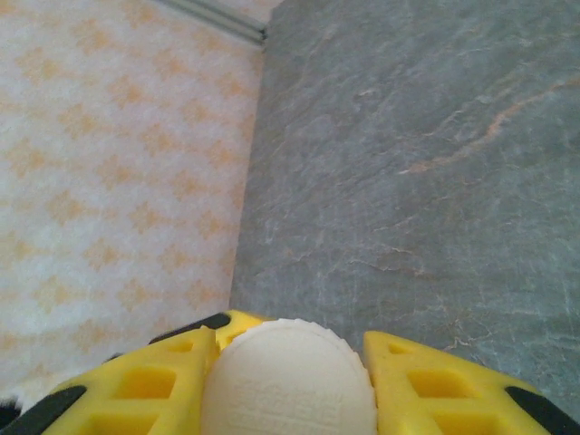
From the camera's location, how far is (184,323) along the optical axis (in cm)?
69.9

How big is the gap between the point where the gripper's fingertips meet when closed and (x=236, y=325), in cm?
5.1

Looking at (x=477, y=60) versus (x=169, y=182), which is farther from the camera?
(x=169, y=182)

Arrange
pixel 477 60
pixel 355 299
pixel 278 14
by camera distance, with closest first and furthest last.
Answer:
pixel 477 60, pixel 355 299, pixel 278 14

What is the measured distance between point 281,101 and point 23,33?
401 millimetres

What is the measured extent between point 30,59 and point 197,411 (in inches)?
26.33

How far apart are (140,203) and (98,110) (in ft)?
0.56

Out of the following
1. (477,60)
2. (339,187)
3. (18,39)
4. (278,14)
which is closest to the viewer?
(477,60)

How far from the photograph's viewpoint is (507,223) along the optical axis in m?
0.27

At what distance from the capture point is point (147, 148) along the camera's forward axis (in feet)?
2.10

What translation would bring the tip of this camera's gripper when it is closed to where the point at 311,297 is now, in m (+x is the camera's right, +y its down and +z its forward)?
(0.023, 0.074, 0.370)

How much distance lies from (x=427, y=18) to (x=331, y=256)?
0.28 metres

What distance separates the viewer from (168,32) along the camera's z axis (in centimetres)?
64.4

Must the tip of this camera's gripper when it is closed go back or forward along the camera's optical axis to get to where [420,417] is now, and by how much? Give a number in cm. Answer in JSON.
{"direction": "back", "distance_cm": 3.8}

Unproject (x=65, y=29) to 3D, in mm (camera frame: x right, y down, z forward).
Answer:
(-363, -295, 558)

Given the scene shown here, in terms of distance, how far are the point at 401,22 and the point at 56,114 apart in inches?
20.80

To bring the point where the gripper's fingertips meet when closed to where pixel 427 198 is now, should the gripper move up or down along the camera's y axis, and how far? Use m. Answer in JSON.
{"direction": "up", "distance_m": 0.050}

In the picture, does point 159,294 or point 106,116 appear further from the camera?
point 159,294

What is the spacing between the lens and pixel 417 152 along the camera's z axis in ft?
1.16

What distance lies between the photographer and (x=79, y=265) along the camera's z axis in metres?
0.59

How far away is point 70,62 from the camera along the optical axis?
22.23 inches

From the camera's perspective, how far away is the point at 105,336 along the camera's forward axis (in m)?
0.62

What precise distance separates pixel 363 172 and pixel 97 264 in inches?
19.00

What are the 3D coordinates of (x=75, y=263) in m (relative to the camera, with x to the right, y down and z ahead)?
(-0.365, 0.082, 0.589)

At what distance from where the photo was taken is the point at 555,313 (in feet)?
0.79

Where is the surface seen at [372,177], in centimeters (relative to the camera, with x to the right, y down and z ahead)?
(8.9, -4.2, 39.9)
